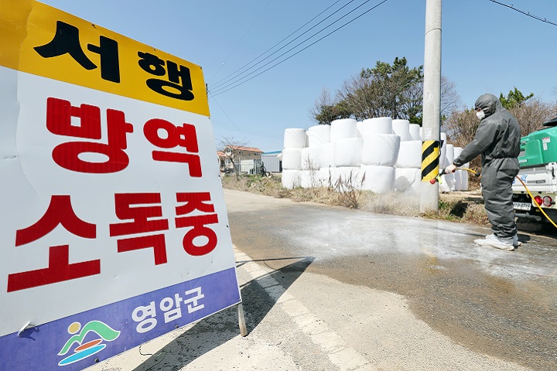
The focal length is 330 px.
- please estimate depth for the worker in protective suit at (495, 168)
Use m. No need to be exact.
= 3.4
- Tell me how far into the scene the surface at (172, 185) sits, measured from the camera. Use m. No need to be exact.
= 2.1
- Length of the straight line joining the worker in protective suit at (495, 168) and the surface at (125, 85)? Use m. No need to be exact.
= 3.5
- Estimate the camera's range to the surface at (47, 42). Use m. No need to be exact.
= 1.8
